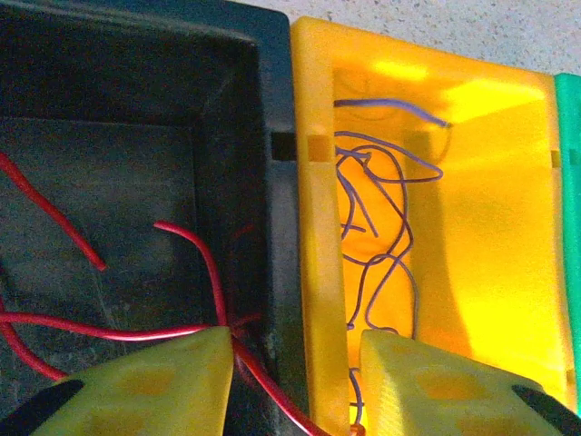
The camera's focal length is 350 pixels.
The spot at pixel (412, 298) appears at a camera distance of 195mm.
Measured point to point, the spot at pixel (455, 183) and the spot at pixel (182, 16) are 137mm apart.
Given the spot at pixel (397, 398) and the spot at pixel (382, 132), the farther one from the lens is the spot at pixel (382, 132).
Measured from the camera, the spot at pixel (455, 183) sits behind the spot at pixel (182, 16) by 85mm.
distance from the spot at pixel (397, 398) to the spot at pixel (188, 222) is roughly 111mm
The z-distance from the camera to the spot at pixel (505, 280) is 145mm.
The Euclidean distance from the spot at pixel (412, 298) to the spot at pixel (382, 132) measures 92mm.
